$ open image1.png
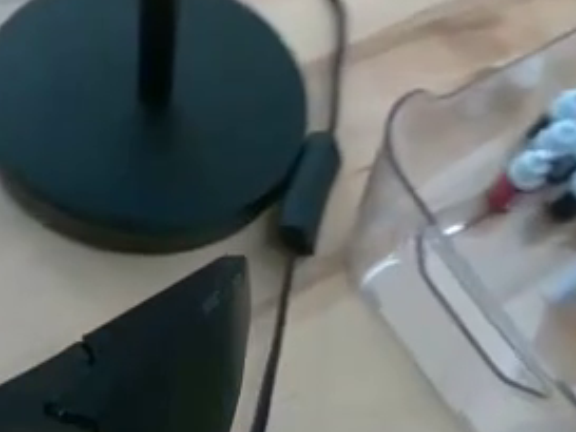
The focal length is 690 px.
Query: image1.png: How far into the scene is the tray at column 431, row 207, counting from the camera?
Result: 372mm
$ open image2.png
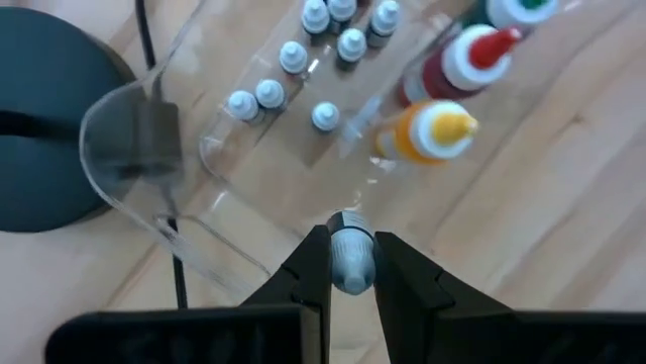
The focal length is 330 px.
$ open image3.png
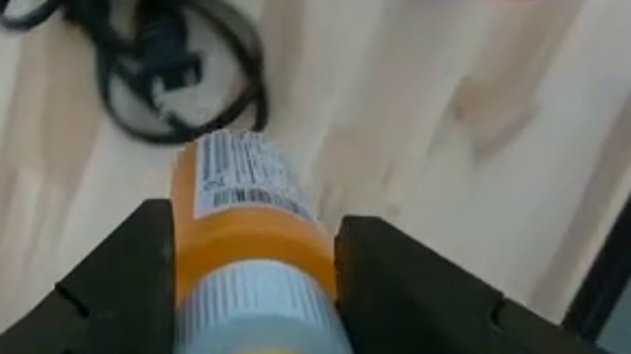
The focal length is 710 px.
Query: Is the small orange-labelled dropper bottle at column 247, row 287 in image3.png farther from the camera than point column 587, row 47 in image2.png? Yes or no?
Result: no
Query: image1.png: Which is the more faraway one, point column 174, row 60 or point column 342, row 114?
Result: point column 342, row 114
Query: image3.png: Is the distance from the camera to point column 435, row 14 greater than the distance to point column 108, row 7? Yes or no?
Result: yes
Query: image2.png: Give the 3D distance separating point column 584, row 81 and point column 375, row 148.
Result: 177mm
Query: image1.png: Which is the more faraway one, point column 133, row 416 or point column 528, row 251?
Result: point column 528, row 251
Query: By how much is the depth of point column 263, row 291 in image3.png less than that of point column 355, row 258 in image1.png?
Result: 257mm
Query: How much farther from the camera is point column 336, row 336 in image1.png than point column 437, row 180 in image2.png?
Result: 66mm
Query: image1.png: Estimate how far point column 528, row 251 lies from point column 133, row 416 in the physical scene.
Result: 339mm
